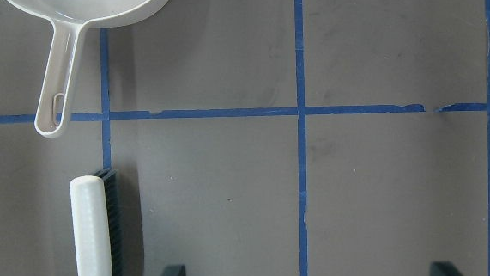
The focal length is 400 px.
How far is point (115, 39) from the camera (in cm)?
49.2
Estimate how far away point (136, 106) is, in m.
0.494
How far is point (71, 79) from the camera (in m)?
0.419
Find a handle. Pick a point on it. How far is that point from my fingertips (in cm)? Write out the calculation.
Where the fingertips would meet: at (306, 274), depth ~ 16.0 cm
Handle: at (69, 35), depth ~ 43.1 cm
Forward = object depth - fingertip depth = 43.1 - 16.0 = 27.1 cm
Right of the fingertips ~ -23.9 cm
Down from the fingertips ~ -15.7 cm
Distance = sqrt(forward**2 + right**2 + down**2) = sqrt(27.1**2 + (-23.9)**2 + (-15.7)**2) = 39.4 cm
